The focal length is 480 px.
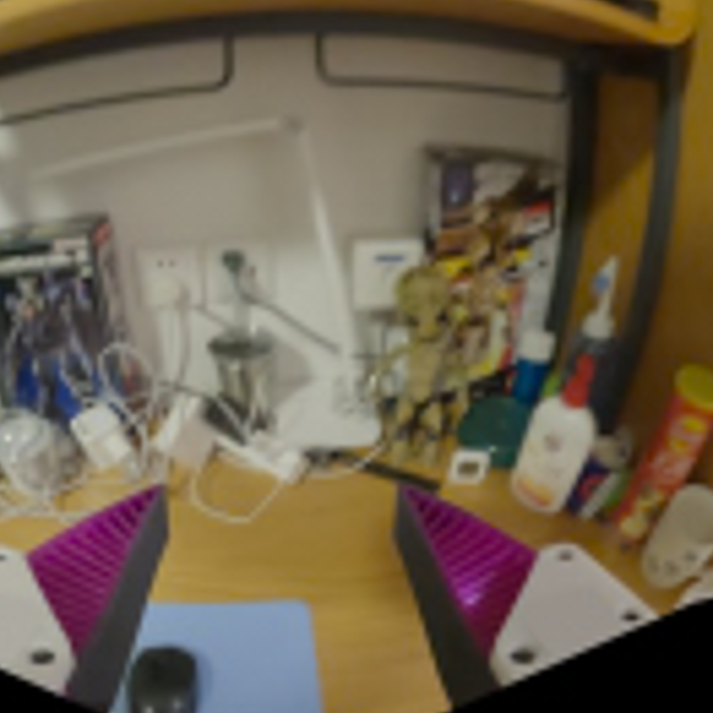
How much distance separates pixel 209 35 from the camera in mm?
357

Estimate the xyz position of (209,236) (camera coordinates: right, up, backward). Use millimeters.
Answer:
(-189, 156, -587)

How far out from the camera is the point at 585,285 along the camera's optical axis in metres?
0.668

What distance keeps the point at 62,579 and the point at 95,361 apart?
54.9 cm

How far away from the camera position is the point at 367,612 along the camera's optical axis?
0.429 metres

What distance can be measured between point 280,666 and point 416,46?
69.9 cm

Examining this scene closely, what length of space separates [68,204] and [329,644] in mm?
609

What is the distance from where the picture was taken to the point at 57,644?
0.064 meters

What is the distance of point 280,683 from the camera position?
1.158 ft

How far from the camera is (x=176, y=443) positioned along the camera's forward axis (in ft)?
1.779

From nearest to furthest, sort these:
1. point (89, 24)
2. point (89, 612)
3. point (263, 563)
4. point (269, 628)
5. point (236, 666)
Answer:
point (89, 612) < point (89, 24) < point (236, 666) < point (269, 628) < point (263, 563)

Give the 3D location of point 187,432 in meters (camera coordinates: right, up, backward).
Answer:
(-0.201, -0.096, -0.550)

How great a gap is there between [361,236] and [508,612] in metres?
0.581

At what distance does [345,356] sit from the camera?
0.622 metres

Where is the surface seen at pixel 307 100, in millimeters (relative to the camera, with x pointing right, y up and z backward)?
(-51, 310, -520)

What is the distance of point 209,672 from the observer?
35.3 cm

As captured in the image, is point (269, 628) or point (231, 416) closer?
point (269, 628)

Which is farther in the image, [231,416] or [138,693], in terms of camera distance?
[231,416]

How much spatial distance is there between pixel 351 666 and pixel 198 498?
0.928 feet

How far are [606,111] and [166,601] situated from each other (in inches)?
31.87

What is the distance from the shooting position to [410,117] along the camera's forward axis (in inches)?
21.88

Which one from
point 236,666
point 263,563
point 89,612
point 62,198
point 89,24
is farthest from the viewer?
point 62,198

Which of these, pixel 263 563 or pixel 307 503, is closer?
pixel 263 563
